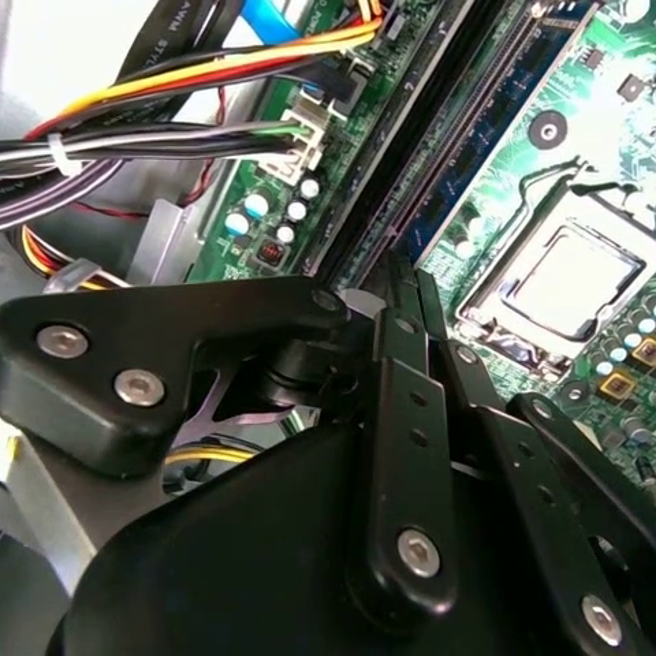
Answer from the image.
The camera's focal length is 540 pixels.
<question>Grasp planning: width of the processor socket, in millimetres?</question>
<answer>about 66mm</answer>
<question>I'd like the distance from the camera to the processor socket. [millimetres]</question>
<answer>about 186mm</answer>
